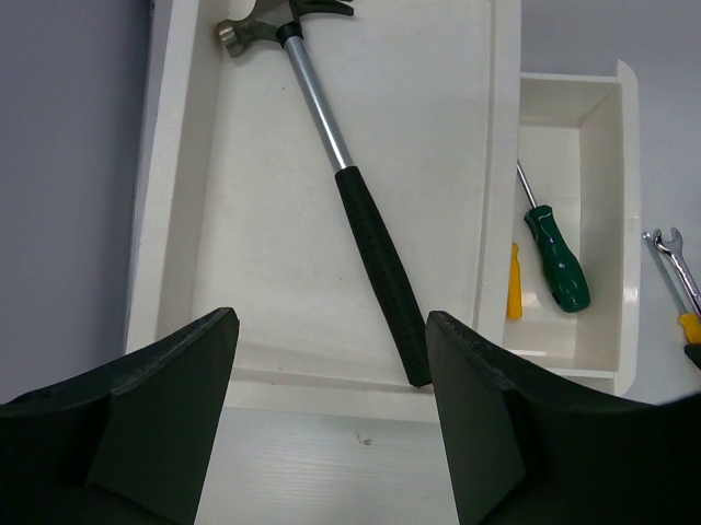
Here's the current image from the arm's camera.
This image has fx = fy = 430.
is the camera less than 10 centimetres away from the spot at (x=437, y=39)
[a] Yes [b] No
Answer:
b
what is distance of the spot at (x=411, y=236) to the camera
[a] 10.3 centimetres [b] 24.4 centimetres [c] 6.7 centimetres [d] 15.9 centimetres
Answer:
b
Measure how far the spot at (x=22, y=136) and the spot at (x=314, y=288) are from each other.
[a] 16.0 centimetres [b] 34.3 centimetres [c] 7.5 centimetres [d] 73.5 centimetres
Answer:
b
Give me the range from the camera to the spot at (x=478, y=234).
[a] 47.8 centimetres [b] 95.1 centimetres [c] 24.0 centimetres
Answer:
c
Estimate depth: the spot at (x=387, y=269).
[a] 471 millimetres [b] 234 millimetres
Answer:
b
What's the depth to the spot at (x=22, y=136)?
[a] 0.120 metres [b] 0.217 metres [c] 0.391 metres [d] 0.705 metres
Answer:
c
